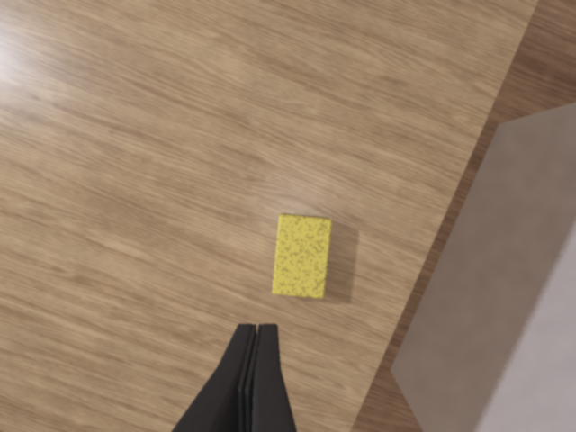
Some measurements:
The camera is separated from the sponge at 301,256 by 0.380 m.
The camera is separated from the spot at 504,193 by 0.851 m.
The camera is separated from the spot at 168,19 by 0.379 m.
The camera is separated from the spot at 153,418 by 0.433 m.
